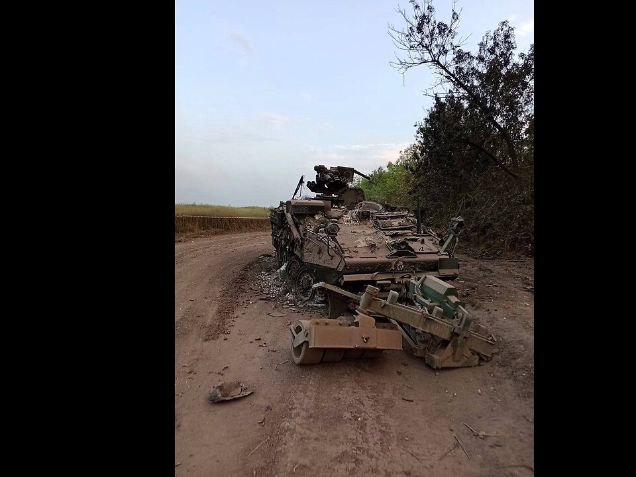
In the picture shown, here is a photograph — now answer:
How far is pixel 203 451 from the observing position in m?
3.02

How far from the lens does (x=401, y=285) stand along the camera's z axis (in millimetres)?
6074

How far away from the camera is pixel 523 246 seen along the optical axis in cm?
145

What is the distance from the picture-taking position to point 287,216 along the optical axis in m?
9.32

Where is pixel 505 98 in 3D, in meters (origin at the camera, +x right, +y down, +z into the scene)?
(0.81, -0.60, 1.51)

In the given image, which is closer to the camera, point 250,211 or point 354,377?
point 354,377

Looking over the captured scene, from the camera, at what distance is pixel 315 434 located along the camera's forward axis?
10.5ft

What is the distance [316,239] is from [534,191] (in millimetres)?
5987

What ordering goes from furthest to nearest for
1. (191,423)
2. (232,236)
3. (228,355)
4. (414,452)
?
(232,236)
(228,355)
(191,423)
(414,452)

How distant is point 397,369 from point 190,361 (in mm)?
2829

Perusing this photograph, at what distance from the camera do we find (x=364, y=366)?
4635mm

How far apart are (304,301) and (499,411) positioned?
5.63 meters

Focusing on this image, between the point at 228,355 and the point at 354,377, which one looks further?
the point at 228,355

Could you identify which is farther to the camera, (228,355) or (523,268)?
(228,355)

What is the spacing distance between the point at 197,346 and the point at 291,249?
12.8ft

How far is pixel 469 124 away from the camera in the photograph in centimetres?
181

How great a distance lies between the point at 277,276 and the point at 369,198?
3849 millimetres

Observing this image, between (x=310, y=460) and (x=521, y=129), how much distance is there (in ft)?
8.84

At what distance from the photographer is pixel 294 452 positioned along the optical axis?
292 centimetres

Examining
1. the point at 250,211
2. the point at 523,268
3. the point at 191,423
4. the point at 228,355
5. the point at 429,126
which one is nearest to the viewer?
the point at 523,268

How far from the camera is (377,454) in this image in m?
2.81

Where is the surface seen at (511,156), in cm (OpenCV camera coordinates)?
(80, -34, 144)

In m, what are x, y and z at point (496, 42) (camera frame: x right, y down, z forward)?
(0.79, -0.88, 1.56)
